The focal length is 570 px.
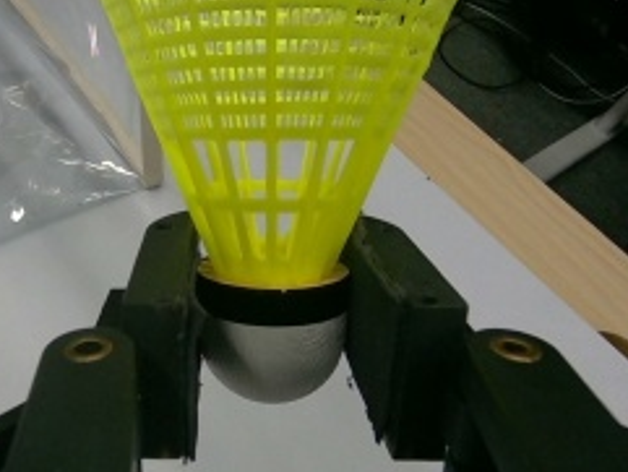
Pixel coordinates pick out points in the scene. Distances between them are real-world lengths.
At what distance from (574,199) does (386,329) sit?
1.41 m

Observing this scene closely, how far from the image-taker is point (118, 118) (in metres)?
0.30

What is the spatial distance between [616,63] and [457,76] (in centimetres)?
52.4

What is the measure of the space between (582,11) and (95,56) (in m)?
1.70

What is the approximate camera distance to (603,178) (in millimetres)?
1444

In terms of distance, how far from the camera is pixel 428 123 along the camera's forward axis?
1.355 ft

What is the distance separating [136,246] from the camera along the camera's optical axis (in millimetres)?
263

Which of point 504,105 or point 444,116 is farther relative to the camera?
point 504,105

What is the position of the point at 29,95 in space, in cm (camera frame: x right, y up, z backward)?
(-15.9, 7.9, -29.6)

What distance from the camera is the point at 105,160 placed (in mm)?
287

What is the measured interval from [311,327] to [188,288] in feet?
0.06

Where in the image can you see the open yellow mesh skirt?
(277, 71)

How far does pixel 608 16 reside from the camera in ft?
5.64

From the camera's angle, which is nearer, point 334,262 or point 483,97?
point 334,262

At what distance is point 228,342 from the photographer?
0.08 metres

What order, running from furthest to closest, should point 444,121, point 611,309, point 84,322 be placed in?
point 444,121 → point 611,309 → point 84,322

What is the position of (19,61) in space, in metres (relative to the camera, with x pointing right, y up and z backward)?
(-0.172, 0.103, -0.307)

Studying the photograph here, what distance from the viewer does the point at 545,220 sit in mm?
391
